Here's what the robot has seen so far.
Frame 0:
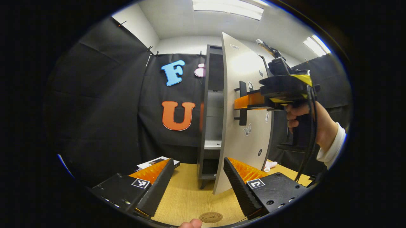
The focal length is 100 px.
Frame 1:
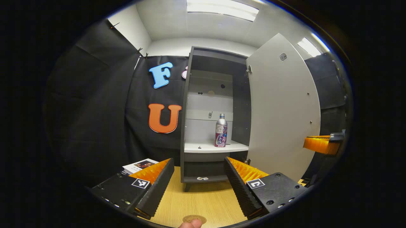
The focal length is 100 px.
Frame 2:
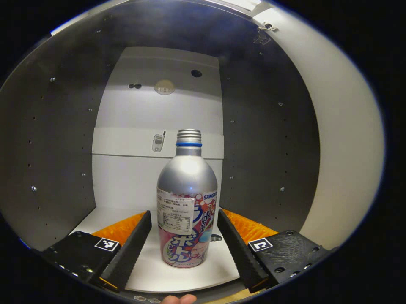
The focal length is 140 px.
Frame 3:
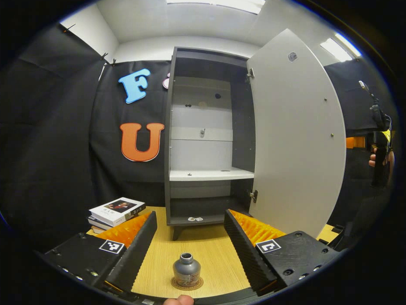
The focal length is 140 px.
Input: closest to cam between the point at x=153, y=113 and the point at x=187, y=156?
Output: point at x=187, y=156
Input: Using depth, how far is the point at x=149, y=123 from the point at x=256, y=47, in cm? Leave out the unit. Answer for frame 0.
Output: 183.8
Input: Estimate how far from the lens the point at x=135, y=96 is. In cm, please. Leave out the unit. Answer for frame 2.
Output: 28.3
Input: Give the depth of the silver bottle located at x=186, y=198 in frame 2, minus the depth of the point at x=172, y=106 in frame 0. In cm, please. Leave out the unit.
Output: -77.0
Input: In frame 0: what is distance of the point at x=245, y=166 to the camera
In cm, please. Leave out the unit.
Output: 11.2
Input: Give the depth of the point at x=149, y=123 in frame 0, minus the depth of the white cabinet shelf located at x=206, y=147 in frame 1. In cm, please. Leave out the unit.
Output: 36.0
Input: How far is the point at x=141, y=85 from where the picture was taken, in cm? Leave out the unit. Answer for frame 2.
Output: 28.9
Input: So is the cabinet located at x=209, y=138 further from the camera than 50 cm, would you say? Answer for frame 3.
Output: yes
